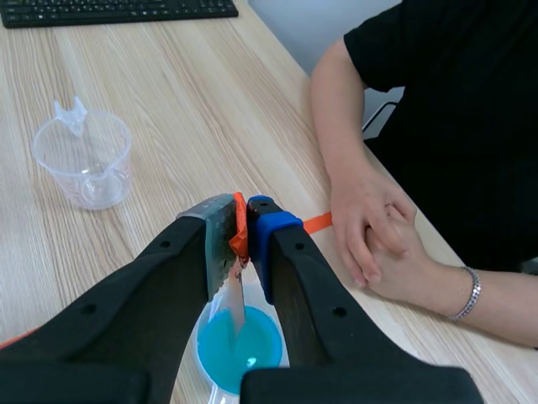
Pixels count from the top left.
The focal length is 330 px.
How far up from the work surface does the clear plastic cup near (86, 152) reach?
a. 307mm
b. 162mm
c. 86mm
c
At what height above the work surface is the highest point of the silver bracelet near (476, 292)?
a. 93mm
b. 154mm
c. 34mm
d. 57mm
d
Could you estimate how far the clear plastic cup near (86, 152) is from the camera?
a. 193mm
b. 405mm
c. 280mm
b
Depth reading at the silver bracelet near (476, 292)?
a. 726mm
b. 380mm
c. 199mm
b
